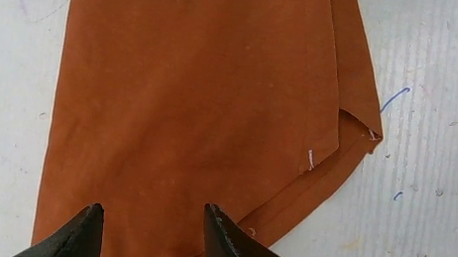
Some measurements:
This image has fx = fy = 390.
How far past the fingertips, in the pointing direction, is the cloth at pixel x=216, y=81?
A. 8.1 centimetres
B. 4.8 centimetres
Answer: A
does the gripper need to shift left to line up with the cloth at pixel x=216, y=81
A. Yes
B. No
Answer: B
